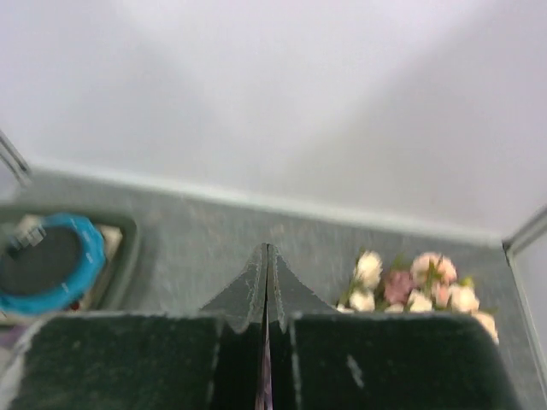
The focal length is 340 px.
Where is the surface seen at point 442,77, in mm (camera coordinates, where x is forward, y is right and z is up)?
(487, 251, 189)

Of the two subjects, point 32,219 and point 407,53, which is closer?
point 407,53

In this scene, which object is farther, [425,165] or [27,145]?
[27,145]

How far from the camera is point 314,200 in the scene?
0.76 metres

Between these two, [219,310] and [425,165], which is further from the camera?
[425,165]

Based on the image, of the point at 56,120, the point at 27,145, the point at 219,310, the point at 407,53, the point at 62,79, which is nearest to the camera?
the point at 219,310

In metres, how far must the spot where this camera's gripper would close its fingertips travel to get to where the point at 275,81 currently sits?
0.45

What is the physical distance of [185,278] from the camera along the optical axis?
0.66m

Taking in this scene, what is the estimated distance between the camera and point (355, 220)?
75.5 centimetres

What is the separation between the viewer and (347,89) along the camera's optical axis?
52.7 cm

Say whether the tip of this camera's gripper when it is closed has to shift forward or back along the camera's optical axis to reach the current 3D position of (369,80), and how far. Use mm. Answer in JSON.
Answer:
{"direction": "forward", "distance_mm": 362}

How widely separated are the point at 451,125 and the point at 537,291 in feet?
1.30

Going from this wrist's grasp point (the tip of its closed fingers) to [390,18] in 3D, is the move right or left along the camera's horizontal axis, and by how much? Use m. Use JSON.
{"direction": "right", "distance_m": 0.158}

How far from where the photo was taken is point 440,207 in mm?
705

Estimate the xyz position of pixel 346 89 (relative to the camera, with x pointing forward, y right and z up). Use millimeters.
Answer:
(528, 118, 185)

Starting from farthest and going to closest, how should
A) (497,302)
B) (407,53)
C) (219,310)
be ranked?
1. (497,302)
2. (407,53)
3. (219,310)

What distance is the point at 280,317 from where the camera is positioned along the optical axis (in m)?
0.07

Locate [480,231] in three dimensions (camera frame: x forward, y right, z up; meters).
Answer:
(0.744, 0.469, -0.059)

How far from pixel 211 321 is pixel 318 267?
2.175 ft

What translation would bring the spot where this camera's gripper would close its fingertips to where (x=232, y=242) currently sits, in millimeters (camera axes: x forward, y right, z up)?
(560, -83, -56)

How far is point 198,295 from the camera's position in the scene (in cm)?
63.5

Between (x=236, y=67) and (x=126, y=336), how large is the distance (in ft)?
1.81

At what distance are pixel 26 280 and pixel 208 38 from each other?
1.685 ft

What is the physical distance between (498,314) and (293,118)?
54.2 cm

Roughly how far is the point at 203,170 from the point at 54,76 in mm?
324

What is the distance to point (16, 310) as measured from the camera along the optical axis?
21.83 inches

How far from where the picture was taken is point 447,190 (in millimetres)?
664
